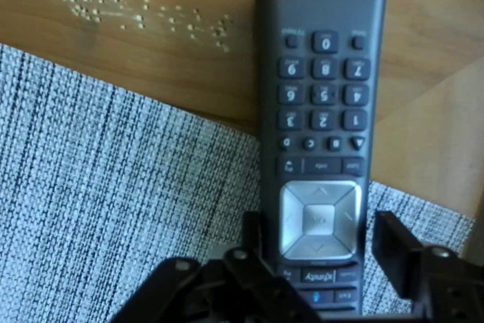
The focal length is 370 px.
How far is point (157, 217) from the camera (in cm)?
17.7
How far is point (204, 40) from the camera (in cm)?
16.3
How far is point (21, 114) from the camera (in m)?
0.16
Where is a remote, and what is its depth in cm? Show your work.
Position in the image: (318, 36)
Opposite edges: (260, 154), (370, 159)
Span in the image = sqrt((370 - 260)^2 + (159 - 154)^2) = 110 px
Physical span ≈ 4.5 cm
Depth = focal length * physical span / span in the image = 370 * 4.5 / 110 = 15.1 cm
